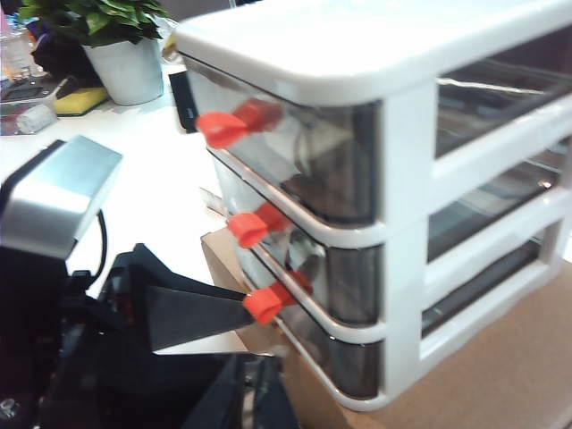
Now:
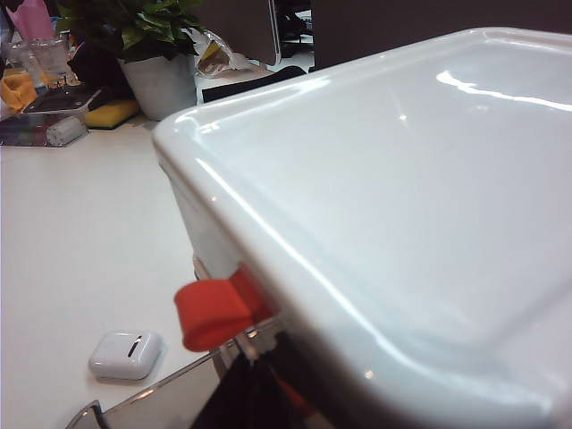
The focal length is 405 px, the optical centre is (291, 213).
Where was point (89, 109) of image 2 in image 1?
[57, 97]
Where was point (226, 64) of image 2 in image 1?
hidden
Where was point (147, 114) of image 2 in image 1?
[115, 100]
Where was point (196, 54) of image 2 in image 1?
[160, 37]
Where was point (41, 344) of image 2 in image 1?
hidden
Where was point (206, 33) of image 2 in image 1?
[167, 21]
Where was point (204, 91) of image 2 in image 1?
[170, 76]
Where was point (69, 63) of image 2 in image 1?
[33, 53]
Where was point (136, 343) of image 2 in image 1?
hidden
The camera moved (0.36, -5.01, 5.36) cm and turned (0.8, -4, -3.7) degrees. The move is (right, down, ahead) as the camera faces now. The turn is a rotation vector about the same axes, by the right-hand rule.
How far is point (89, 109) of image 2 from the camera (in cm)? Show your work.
Same point in image 1: (57, 97)
Lens distortion: small
Without the rotation = (57, 97) rotated by (-0.8, 4, 3.7) degrees = (101, 94)
Parallax in y = 94 − 109 = -15 px
Pixels from centre = 94 − 213 = -119 px
Depth = (focal length × move down − pixels from centre × move ahead) ÷ parallax = (405 × (-5.01) − (-119) × 5.36) ÷ (-15) = (-2029.05 − (-637.84)) ÷ (-15) = -1391.21 ÷ (-15) = 92.7 cm
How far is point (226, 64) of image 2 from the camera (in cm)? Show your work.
Same point in image 1: hidden, so can't triangulate
Depth ≈ 122.4 cm
